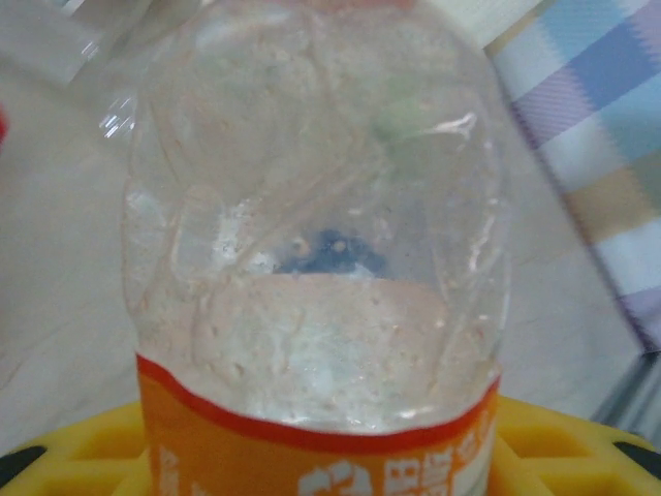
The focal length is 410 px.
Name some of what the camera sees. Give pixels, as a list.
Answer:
- orange-labelled bottle (310,257)

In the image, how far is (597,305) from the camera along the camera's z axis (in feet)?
1.700

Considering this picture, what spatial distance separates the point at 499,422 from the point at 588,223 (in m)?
0.675

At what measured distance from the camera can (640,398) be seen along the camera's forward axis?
483 mm

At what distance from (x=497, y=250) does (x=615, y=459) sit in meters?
0.417

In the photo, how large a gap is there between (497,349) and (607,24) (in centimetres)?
50.5

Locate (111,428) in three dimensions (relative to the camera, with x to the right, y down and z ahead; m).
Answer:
(-0.035, 0.029, 0.065)

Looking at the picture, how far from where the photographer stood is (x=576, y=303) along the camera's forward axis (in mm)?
489

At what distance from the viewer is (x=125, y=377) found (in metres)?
0.204

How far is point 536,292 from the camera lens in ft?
1.466

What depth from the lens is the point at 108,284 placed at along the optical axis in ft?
0.711

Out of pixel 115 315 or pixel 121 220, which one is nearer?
pixel 115 315

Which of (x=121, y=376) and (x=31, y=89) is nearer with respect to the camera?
(x=121, y=376)

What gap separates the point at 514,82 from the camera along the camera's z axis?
665 mm

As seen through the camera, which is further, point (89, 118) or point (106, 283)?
point (89, 118)

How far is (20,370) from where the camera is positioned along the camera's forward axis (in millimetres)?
183

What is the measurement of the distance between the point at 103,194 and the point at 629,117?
661 millimetres

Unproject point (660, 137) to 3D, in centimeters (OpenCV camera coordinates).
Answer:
(45.2, -15.0, 54.0)
